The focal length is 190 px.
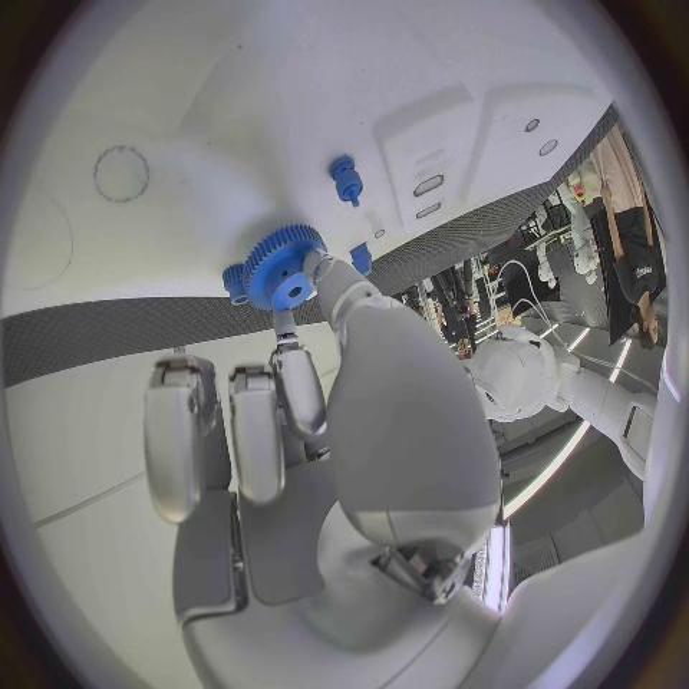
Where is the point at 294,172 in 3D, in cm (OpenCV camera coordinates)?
(-2.2, -7.0, 8.3)

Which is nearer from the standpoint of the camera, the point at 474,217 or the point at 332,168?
the point at 332,168

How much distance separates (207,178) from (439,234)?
284 millimetres

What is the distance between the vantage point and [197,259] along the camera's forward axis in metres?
0.10

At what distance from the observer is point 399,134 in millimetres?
73

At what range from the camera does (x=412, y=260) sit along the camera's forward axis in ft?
1.06

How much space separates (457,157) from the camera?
0.09 m

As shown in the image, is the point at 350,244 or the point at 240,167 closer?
the point at 240,167

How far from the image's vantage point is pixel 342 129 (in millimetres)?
68

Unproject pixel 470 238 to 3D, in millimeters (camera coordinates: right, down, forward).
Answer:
(258, -166, 306)

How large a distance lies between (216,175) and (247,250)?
0.06 meters

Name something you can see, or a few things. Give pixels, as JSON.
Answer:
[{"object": "gear", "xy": [279, 264]}]

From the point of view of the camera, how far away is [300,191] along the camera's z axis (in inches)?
3.83

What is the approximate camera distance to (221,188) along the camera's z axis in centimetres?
7.1

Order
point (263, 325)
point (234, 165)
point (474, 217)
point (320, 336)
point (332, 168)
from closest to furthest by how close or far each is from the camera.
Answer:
point (234, 165) < point (332, 168) < point (474, 217) < point (263, 325) < point (320, 336)

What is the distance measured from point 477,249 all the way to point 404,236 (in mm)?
352

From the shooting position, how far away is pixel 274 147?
0.212 feet

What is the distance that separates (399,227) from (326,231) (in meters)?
0.08
